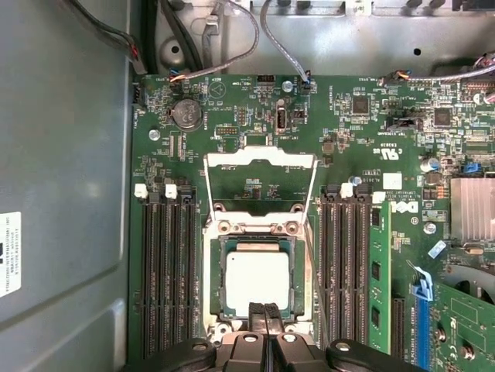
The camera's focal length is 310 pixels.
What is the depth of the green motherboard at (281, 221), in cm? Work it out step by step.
Real size ≈ 22.8 cm
Edge pixels: (130, 219), (463, 224)
Size in pixels = sqrt((463 - 130)^2 + (224 - 219)^2) = 333 px
Distance from the camera = focal length * real size / size in pixels = 310 * 22.8 / 333 = 21.2 cm
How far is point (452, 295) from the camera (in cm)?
17.8
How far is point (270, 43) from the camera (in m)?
0.233
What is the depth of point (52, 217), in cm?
13.7
